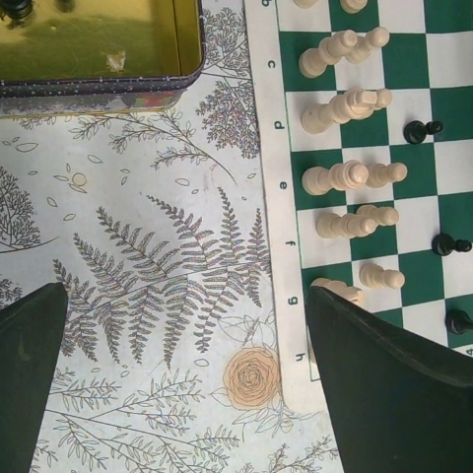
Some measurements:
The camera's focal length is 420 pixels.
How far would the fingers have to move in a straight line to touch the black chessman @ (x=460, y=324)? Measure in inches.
9.5 inches

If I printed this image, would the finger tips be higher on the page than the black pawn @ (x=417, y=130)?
no

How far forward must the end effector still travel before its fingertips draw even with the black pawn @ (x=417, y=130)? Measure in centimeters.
15.5 centimeters

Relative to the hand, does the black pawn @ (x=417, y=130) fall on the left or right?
right

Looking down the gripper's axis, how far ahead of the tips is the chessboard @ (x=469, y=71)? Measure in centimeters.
20.2 centimeters

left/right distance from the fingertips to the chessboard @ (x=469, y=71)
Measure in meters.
0.197 meters right

